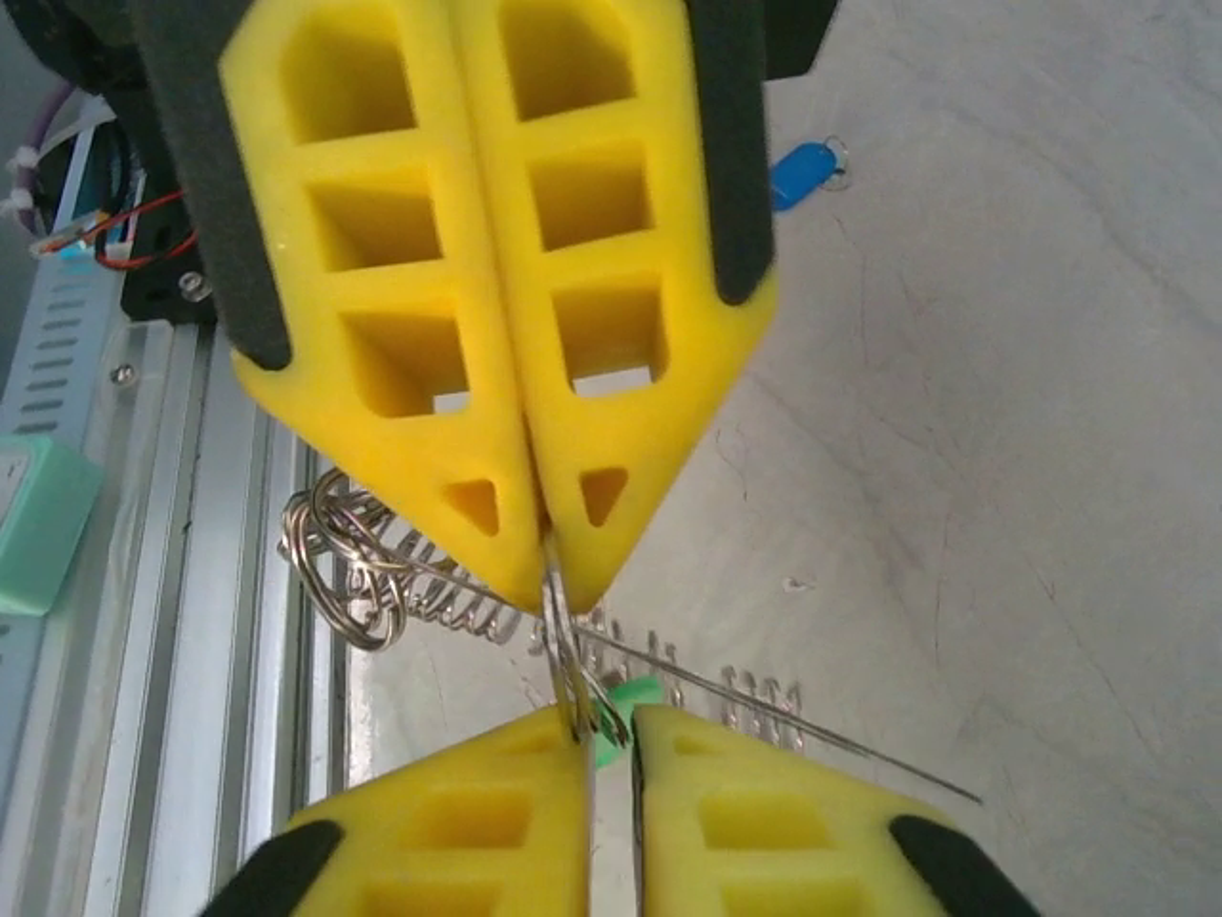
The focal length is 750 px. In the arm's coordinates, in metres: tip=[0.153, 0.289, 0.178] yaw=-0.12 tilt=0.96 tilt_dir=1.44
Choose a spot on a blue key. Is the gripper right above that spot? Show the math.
Blue key: at (806, 172)
Going straight down, the gripper lands at: (605, 821)
Error right in the image ≈ 0.097 m
Error up in the image ≈ 0.280 m
Image right, in the arm's axes = (cos(yaw), sin(yaw)) = (cos(-0.12), sin(-0.12)) = (0.993, -0.120)
Image up, in the arm's axes = (-sin(yaw), cos(yaw)) = (0.120, 0.993)
Move = error right × image right + error up × image up = 0.097 × (0.993, -0.120) + 0.280 × (0.120, 0.993) = (0.130, 0.266) m
Goal = tip + move = (0.153, 0.289) + (0.130, 0.266) = (0.283, 0.555) m
Distance to move = √(0.130² + 0.266²) = 0.296 m
Lined up (within 0.02 m)? 0.296 ≥ 0.02, so no
